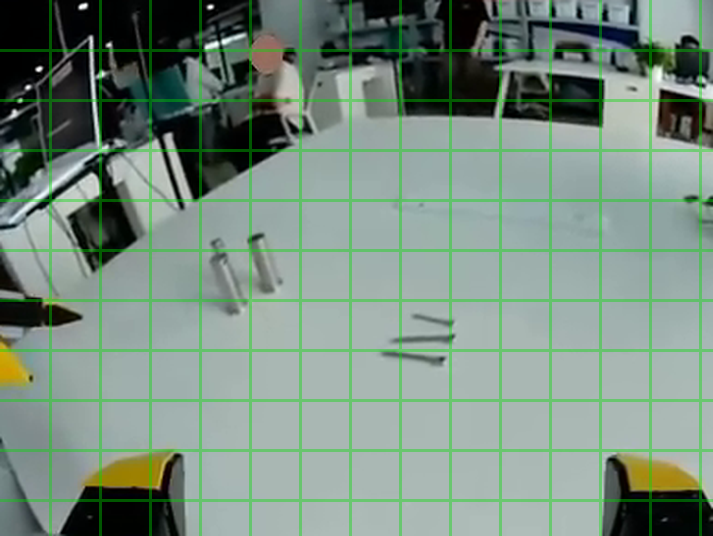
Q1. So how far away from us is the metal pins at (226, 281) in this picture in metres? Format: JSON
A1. {"answer_m": 0.399}

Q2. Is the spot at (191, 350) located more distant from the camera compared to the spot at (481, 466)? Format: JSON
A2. {"answer": true}

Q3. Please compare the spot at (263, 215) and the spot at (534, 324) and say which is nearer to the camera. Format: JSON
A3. {"answer": "spot at (534, 324)"}

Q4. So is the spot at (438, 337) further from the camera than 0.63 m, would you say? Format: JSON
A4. {"answer": false}

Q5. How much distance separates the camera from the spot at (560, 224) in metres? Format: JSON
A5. {"answer_m": 0.450}

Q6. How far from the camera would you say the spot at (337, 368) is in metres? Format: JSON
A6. {"answer_m": 0.314}

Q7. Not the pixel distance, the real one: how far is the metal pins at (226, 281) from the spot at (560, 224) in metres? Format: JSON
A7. {"answer_m": 0.405}

